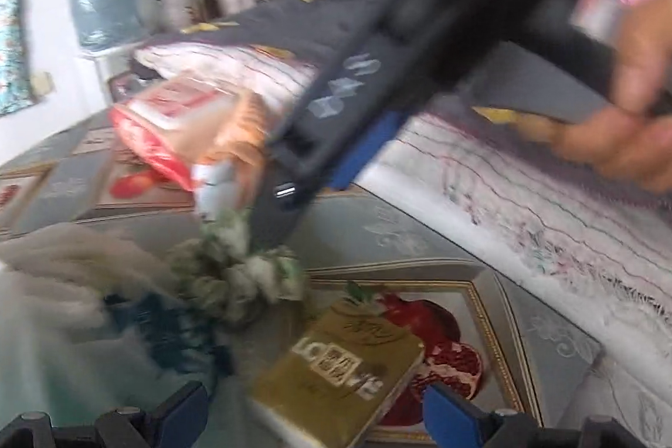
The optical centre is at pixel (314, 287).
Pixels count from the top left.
Query: Find the gold packet in the camera frame (x right, y down, z forward) and report its coordinates in mm.
Result: (10, 41, 197)
